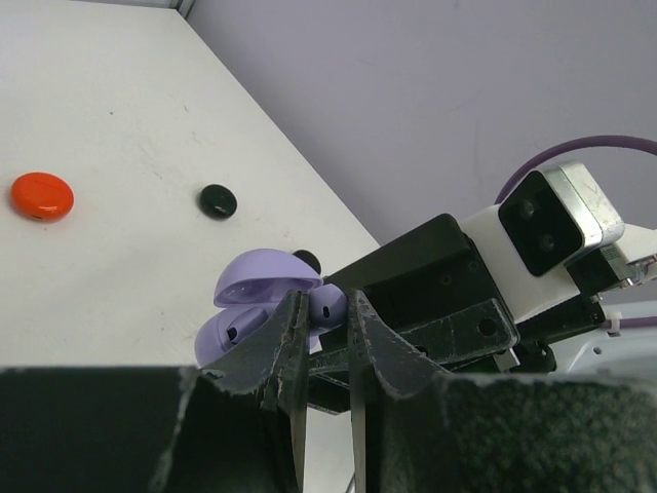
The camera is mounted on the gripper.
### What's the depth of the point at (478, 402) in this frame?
0.032 m

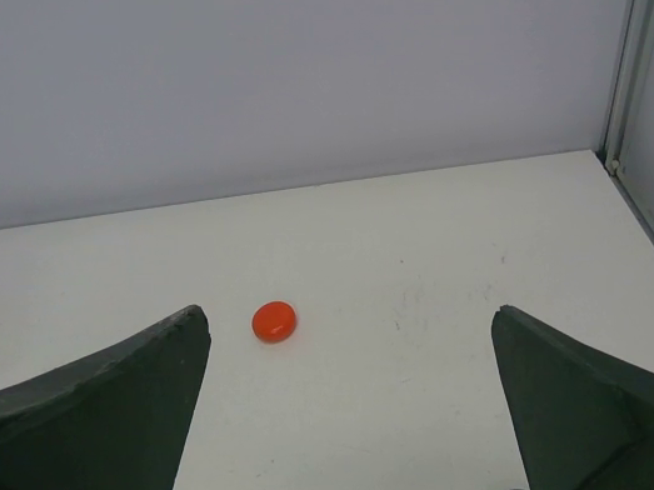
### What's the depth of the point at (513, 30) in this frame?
0.597 m

